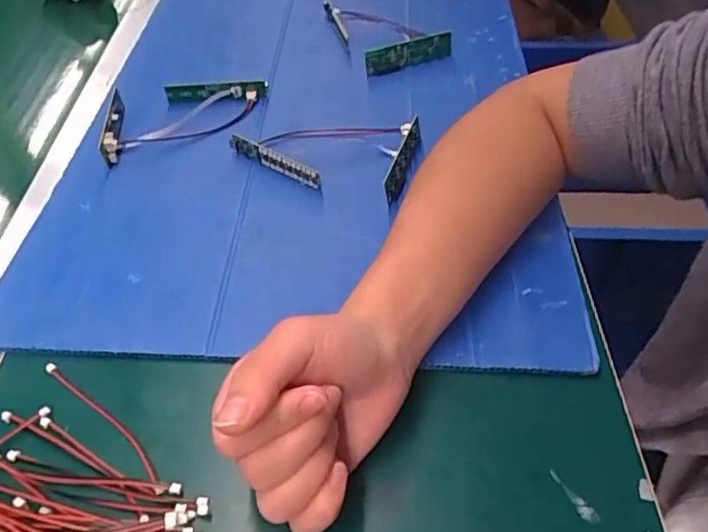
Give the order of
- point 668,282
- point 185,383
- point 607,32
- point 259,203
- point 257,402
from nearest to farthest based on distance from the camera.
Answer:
point 257,402 → point 185,383 → point 259,203 → point 668,282 → point 607,32

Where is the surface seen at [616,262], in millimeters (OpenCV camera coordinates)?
(288, -4, 661)

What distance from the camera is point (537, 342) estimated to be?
1.120 ft

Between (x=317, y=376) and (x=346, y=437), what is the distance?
45mm

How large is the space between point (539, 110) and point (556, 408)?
7.20 inches

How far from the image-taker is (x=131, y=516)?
286mm

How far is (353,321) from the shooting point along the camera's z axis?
0.28 metres

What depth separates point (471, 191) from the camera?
341 millimetres

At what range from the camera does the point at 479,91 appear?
519 mm

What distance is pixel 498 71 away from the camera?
0.53 meters

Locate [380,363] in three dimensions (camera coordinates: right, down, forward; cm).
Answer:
(1.2, 4.5, 28.0)

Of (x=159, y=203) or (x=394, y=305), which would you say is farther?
(x=159, y=203)

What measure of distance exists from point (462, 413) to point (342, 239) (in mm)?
141

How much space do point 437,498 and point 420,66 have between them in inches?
14.94

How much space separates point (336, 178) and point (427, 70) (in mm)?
160

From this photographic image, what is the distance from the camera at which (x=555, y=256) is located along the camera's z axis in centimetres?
38.3

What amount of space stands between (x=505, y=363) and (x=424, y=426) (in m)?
0.06

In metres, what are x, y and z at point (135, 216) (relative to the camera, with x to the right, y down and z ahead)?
(-0.154, -0.035, 0.427)

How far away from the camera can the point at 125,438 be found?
0.32 metres

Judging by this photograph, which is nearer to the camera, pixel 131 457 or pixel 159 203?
pixel 131 457

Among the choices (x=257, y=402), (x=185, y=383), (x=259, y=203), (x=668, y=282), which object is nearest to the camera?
(x=257, y=402)

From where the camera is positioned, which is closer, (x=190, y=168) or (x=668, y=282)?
(x=190, y=168)

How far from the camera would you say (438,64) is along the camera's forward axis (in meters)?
0.54
